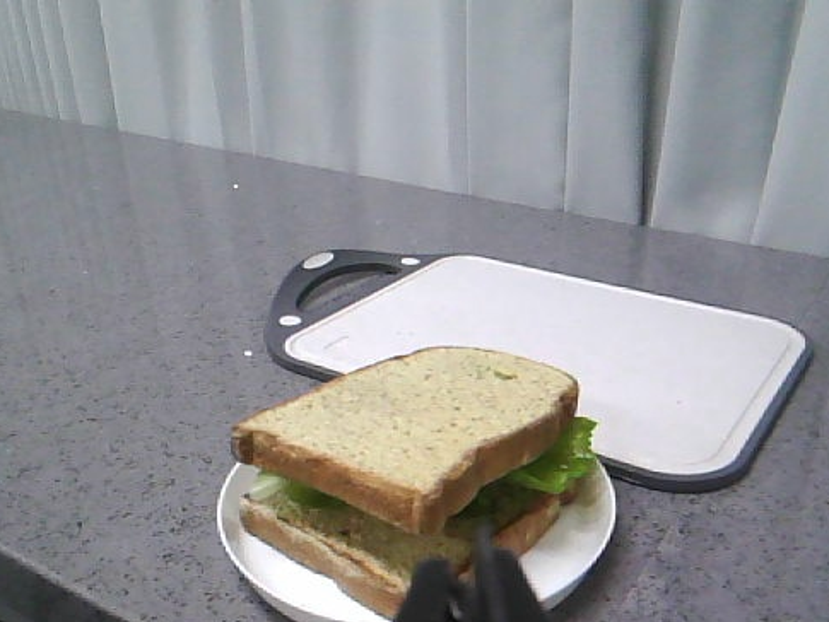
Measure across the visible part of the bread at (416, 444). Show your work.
Physical span ≈ 13.3 cm
Opposite edges: (308, 484), (577, 386)
Span in pixels = √((577 - 308)² + (484 - 386)²) = 286 px
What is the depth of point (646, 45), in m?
0.764
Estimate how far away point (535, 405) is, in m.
0.373
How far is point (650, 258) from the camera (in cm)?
74.6
